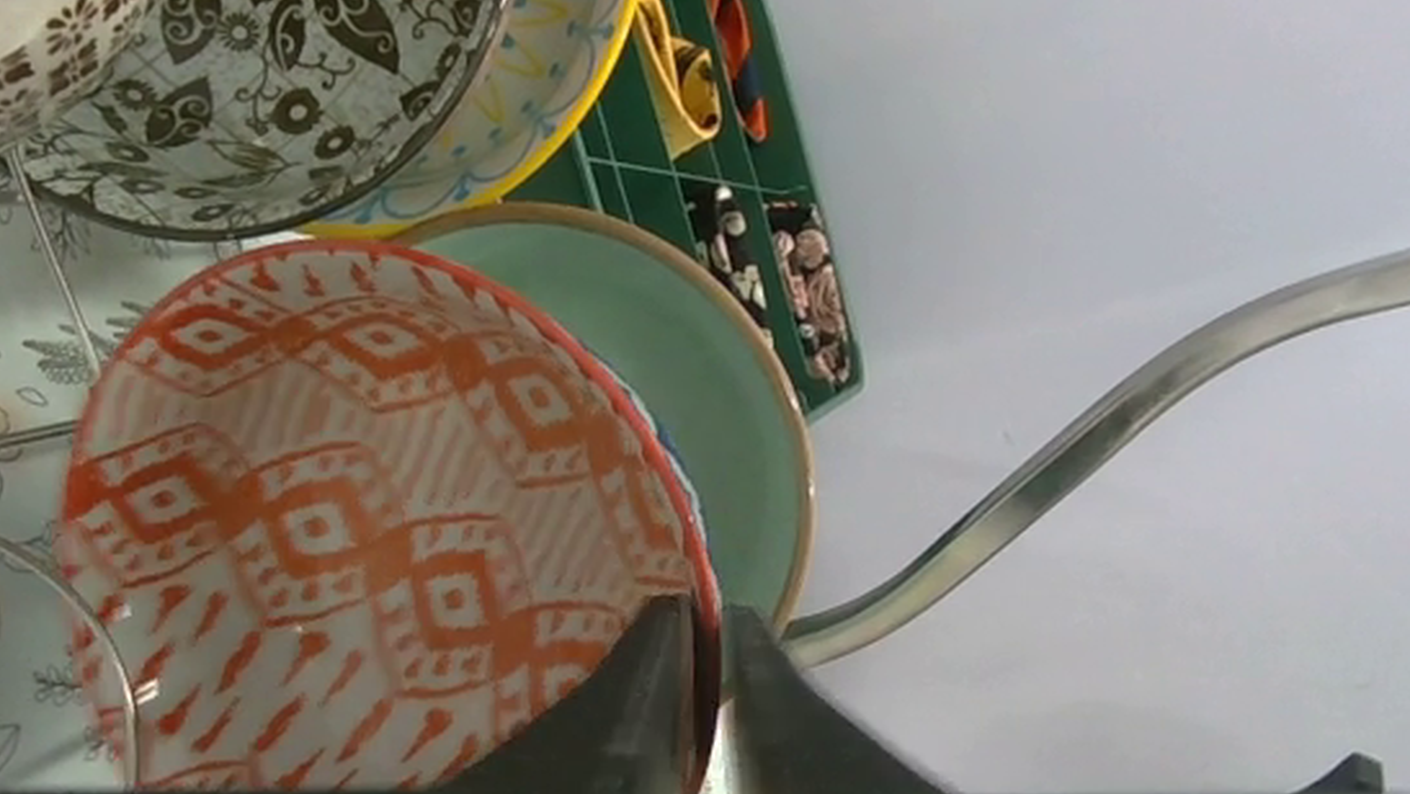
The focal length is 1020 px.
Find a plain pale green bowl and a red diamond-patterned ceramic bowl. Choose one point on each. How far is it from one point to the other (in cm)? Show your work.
Plain pale green bowl: at (632, 297), depth ≈ 20.6 cm
Red diamond-patterned ceramic bowl: at (375, 511), depth ≈ 19.1 cm
Gap across the image ≈ 6.4 cm
Depth gap = 20.6 − 19.1 = 1.5 cm
Straight-line distance = √(gap across the image² + depth gap²) = √(6.4² + 1.5²) = 6.6 cm
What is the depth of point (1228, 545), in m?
0.581
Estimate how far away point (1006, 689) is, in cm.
64.0
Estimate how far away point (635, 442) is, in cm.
16.3
